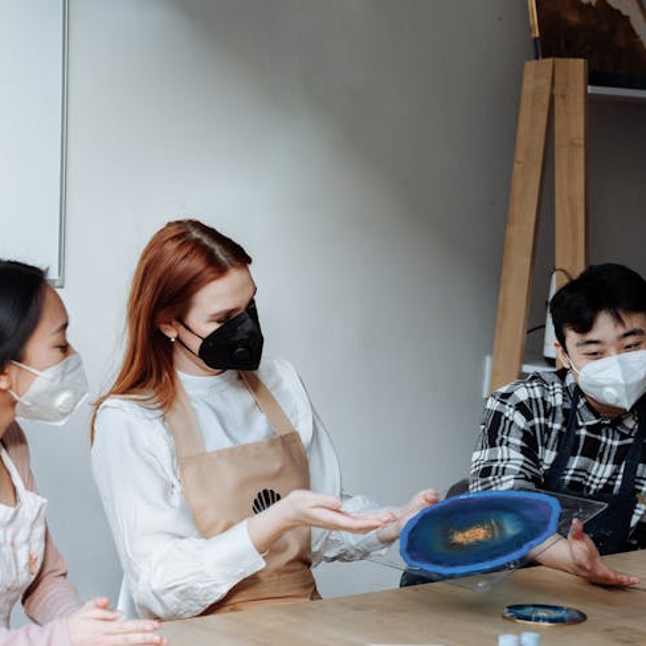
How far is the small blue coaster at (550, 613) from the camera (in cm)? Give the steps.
Endpoints: (502, 613), (586, 616)
Physical size ≈ 13.6 cm
Size in pixels = √((586 - 502)² + (616 - 613)²) = 84 px
Focal length ≈ 1410 px
Depth = focal length · physical size / size in pixels = 1410 · 13.6 / 84 = 228.3 cm
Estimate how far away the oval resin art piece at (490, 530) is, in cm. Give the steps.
Endpoints: (399, 545), (559, 520)
Physical size ≈ 26.0 cm
Size in pixels = √((559 - 399)² + (545 - 520)²) = 162 px
Depth = focal length · physical size / size in pixels = 1410 · 26.0 / 162 = 226.3 cm
